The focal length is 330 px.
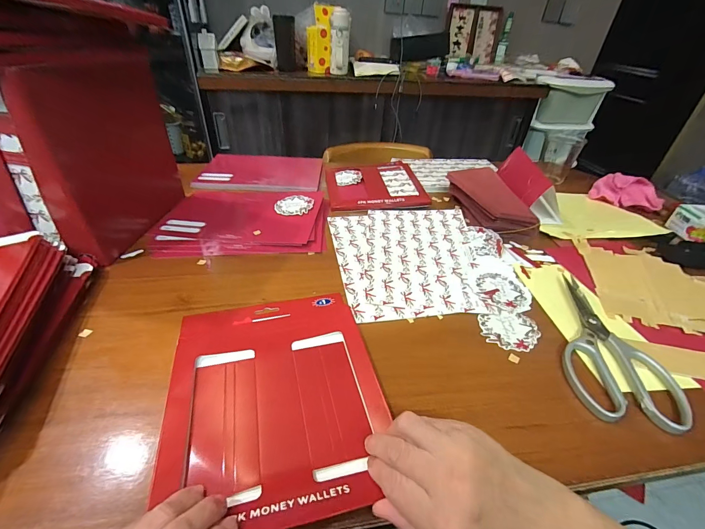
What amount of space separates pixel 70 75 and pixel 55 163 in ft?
0.338

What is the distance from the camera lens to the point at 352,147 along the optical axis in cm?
108.2

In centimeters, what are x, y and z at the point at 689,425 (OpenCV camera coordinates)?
(31.0, 14.8, 30.0)

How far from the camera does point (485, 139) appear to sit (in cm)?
143.0

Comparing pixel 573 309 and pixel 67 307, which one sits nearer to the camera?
pixel 67 307

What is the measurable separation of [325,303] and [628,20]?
95.90 inches

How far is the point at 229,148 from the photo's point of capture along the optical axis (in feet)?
4.330

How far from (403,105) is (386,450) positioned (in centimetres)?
128.2

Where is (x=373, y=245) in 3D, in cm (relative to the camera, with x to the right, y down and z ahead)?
(3.3, -3.0, 52.5)

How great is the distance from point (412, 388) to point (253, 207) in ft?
1.355

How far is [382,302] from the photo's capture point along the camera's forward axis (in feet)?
1.381

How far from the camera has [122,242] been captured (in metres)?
0.501

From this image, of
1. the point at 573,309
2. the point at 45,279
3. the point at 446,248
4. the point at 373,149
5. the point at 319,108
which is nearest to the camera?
the point at 45,279

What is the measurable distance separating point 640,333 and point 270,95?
4.224 feet

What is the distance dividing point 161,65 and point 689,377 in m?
1.619

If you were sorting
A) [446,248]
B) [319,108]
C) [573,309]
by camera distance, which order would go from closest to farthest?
[573,309] → [446,248] → [319,108]

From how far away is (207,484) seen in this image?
0.257 metres

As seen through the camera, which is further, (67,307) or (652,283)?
(652,283)

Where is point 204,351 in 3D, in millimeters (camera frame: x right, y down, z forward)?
(-158, 94, 350)

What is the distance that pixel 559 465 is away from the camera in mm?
281

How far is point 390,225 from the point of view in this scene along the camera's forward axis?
0.575m

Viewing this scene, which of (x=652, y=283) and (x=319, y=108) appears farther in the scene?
(x=319, y=108)

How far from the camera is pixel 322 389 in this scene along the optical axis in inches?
12.97
